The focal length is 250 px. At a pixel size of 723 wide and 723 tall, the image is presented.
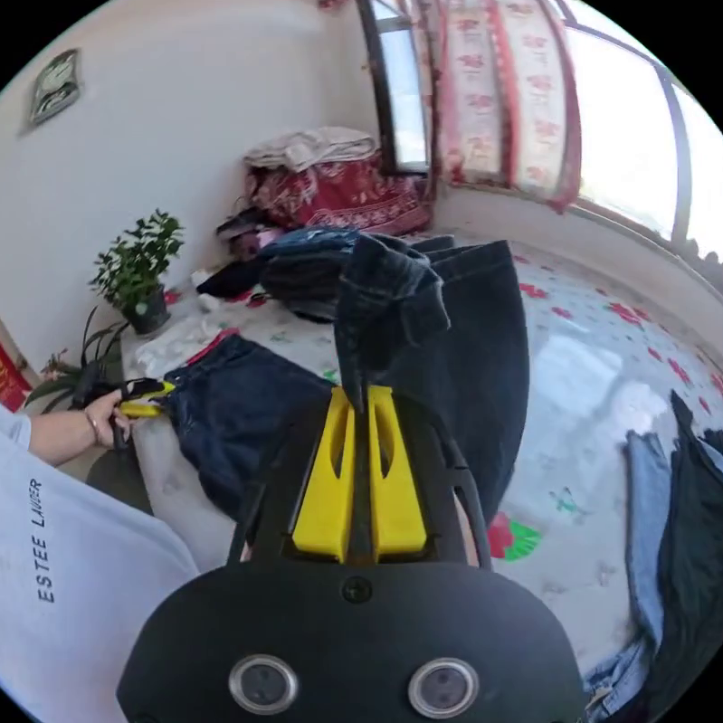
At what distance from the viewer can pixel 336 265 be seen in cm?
73.6

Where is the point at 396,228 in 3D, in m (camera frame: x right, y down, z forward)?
(0.259, -0.949, 1.701)

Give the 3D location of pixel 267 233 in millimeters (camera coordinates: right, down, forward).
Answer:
(-499, -716, 1258)

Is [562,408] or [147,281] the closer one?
[562,408]

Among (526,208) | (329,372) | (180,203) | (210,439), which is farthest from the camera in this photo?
(526,208)

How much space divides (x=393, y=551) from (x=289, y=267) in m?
0.838

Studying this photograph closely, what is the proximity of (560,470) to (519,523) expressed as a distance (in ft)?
0.512

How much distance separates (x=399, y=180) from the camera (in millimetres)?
1594

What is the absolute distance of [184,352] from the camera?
2.476 feet

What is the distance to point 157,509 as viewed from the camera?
1.115ft

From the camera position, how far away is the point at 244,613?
0.104 feet

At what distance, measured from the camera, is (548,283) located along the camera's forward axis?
113.5 centimetres

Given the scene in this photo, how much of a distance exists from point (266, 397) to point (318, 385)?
125 mm

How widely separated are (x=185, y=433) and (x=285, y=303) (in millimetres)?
667

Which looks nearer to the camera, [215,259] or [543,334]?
[543,334]

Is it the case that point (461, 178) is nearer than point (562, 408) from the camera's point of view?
No

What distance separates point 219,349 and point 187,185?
48.88 inches

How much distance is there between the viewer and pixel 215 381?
0.594 meters

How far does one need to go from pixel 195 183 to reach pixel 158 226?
603 mm

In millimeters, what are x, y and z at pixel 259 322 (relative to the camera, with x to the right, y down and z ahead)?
(-374, -150, 894)

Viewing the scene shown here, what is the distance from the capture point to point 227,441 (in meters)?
0.454

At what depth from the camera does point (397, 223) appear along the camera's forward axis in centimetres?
168.8

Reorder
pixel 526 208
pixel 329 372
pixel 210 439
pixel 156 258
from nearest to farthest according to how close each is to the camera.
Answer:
1. pixel 210 439
2. pixel 329 372
3. pixel 156 258
4. pixel 526 208
